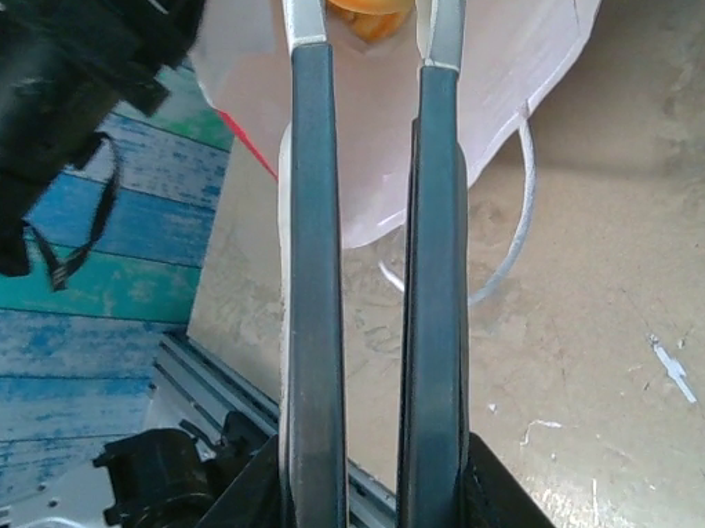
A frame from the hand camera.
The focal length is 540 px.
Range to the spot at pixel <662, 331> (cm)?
Around 27.2 cm.
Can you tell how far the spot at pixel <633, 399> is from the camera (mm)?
Somewhere near 277 mm.
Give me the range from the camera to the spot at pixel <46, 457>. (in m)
That's 0.670 m.
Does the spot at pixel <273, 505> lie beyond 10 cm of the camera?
no
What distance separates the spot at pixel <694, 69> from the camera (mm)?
About 281 mm.
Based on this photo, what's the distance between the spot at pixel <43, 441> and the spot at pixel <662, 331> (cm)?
Best guess: 69.2 cm.
